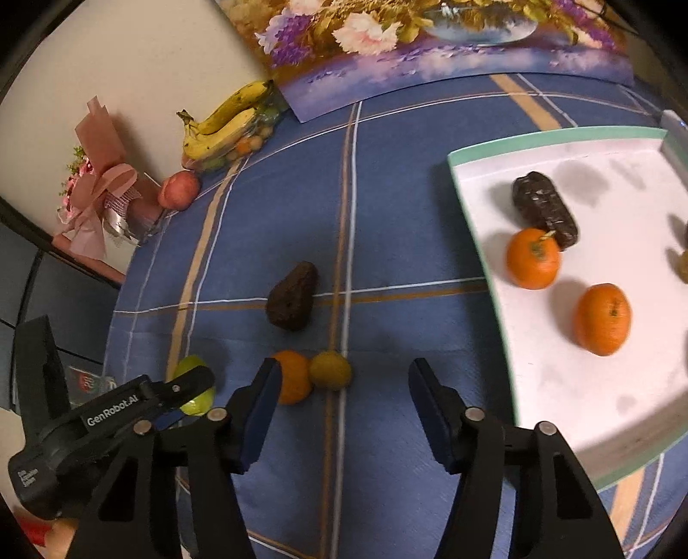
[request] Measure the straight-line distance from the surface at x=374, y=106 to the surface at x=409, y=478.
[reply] 38.9 cm
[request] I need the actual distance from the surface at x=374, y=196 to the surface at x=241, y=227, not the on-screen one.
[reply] 17.0 cm
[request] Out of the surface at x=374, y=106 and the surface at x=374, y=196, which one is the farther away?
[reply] The surface at x=374, y=106
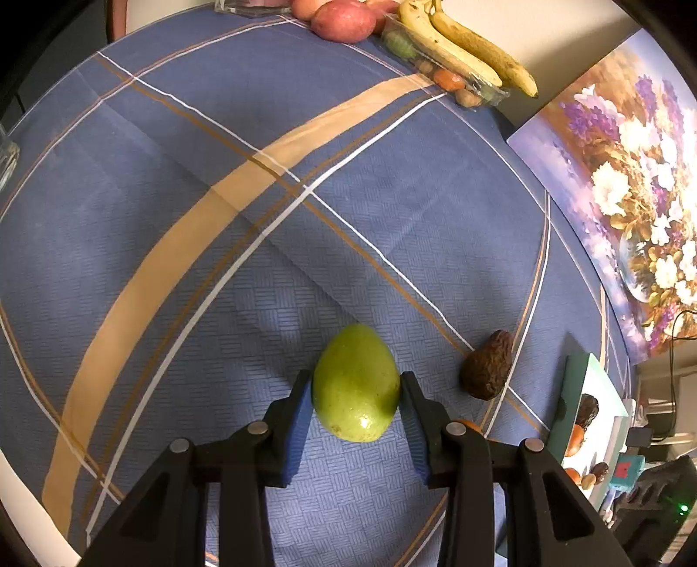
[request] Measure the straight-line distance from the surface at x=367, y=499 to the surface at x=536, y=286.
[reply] 23.4 cm
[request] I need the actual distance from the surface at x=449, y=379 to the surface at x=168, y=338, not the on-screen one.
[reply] 16.5 cm
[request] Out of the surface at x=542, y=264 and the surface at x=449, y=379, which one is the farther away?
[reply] The surface at x=542, y=264
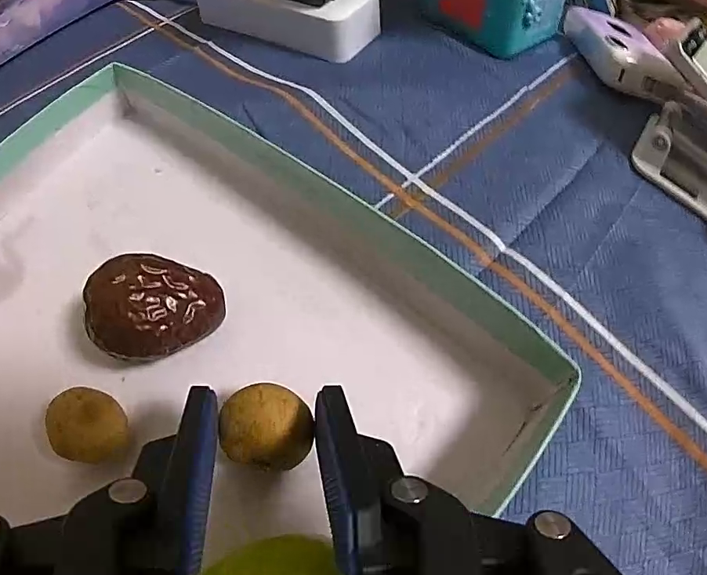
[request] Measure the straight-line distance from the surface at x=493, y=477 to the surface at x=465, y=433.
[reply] 1.7 cm
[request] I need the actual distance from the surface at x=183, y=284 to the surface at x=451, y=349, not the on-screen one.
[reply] 8.8 cm
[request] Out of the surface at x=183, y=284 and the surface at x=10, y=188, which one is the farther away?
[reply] The surface at x=10, y=188
